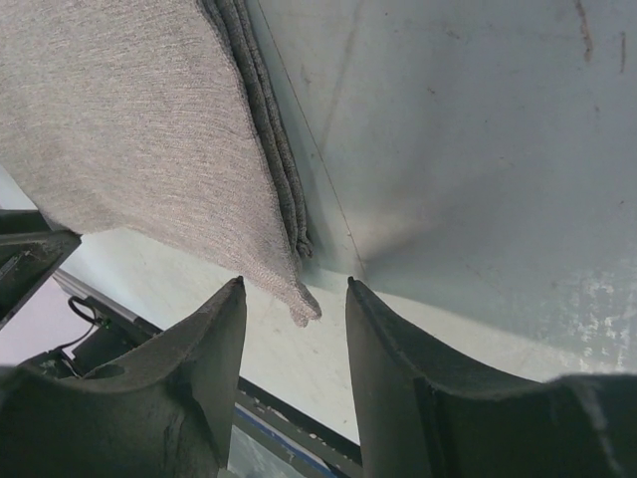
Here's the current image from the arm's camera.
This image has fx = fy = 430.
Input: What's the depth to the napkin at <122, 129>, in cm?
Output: 18.3
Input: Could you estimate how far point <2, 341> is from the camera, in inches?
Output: 28.2
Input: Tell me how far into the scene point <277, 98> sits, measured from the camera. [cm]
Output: 11.8
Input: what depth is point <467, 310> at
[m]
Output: 0.127
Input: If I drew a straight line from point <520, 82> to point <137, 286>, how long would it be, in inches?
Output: 14.3
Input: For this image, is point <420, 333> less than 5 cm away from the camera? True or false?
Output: False.
